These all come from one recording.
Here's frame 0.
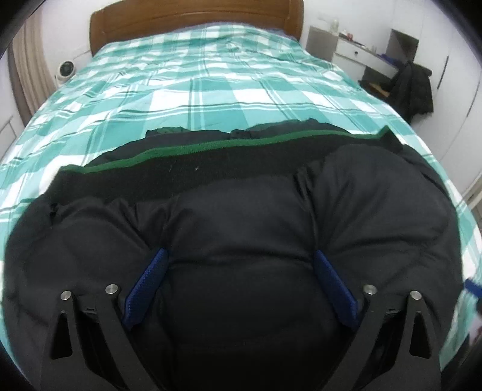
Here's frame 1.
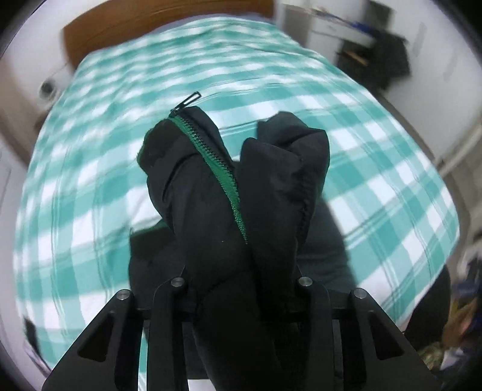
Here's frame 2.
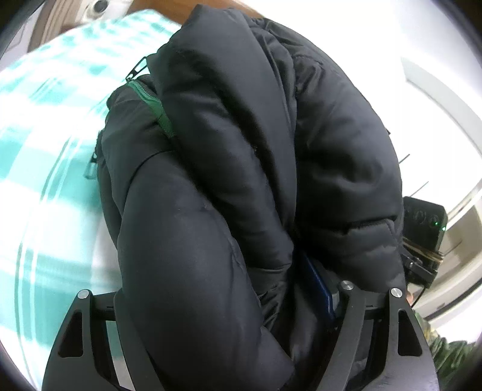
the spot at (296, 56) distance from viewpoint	3.9 in
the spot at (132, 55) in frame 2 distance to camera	17.3 in
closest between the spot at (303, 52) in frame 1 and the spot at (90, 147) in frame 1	The spot at (90, 147) in frame 1
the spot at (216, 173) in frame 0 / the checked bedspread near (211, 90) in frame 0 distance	12.7 in
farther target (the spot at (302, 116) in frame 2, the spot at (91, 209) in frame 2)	The spot at (91, 209) in frame 2
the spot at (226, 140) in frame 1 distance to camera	16.4 in
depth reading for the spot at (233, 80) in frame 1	22.9 in
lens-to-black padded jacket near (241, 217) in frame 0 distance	4.6 in
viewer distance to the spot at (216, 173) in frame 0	5.6 in
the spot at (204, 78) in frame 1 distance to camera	23.3 in
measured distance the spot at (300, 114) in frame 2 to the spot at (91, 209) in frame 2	9.5 in
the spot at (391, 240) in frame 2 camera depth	3.2 in
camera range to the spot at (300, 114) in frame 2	4.0 in
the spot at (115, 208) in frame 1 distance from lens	12.8 in
